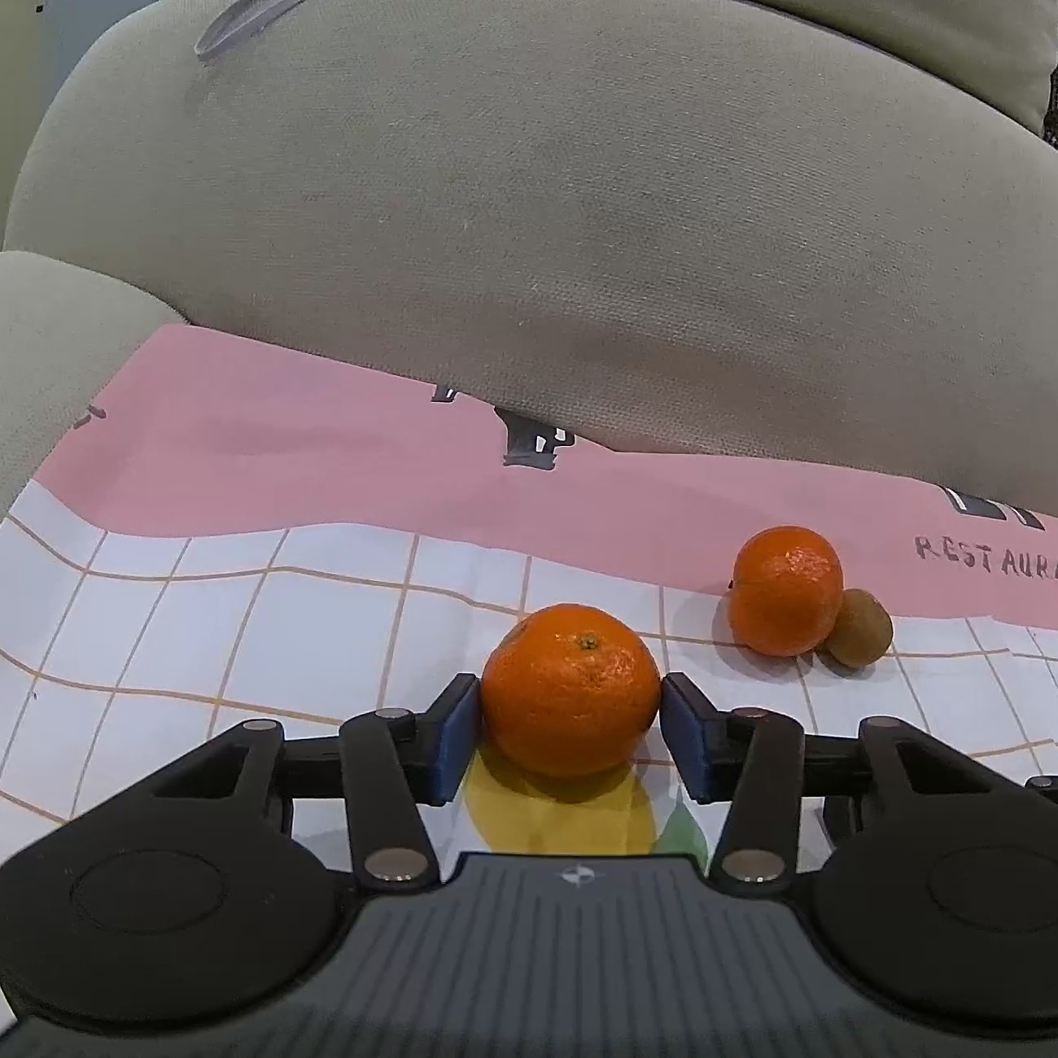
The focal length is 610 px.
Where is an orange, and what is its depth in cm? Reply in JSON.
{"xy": [571, 684], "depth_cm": 12.9}
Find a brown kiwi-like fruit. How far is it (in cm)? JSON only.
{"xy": [860, 637], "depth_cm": 19.7}
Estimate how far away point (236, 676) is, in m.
0.158
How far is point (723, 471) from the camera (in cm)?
27.5
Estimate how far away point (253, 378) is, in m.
0.265
